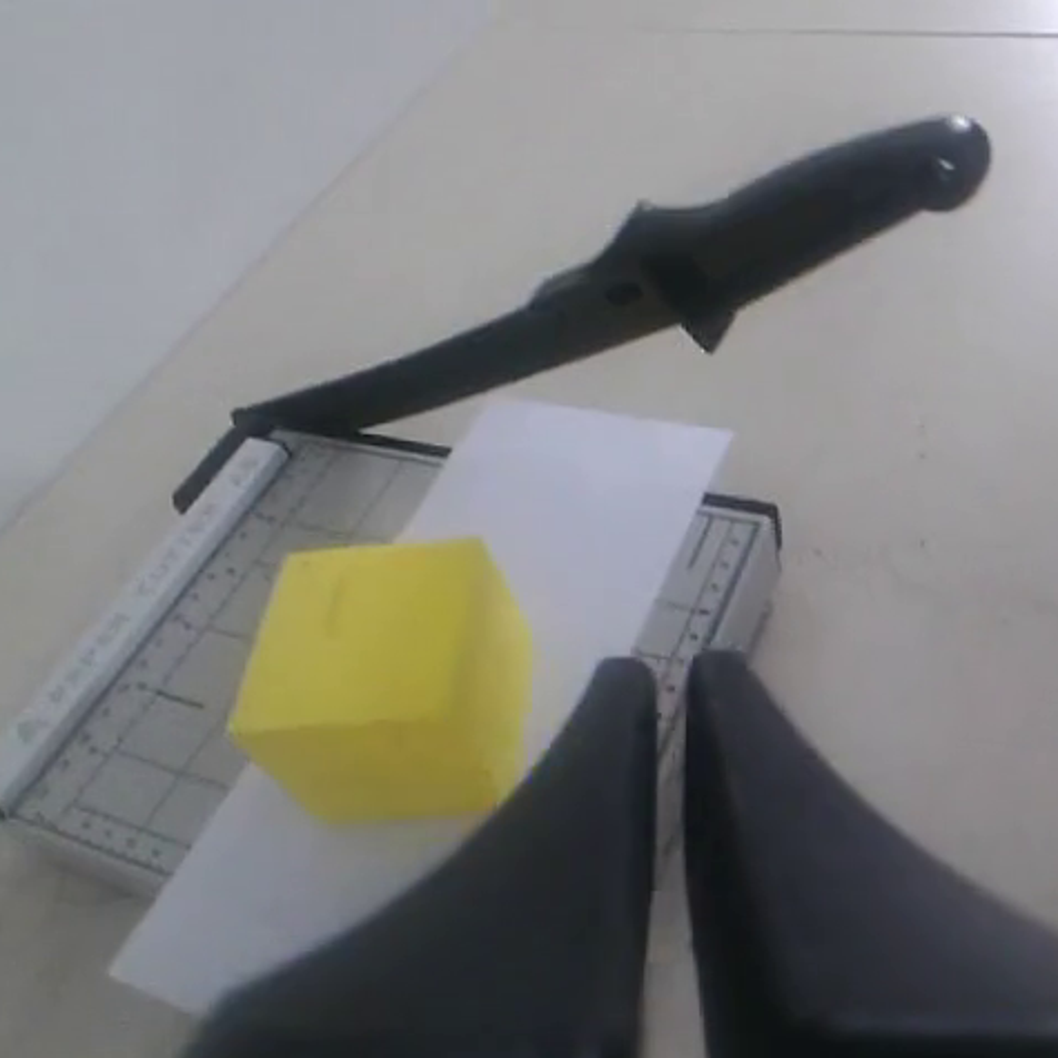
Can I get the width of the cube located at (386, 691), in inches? 3.4 inches
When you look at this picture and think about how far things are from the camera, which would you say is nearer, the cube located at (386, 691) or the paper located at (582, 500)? the cube
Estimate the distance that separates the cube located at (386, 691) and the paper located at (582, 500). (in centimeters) 13.1 centimeters
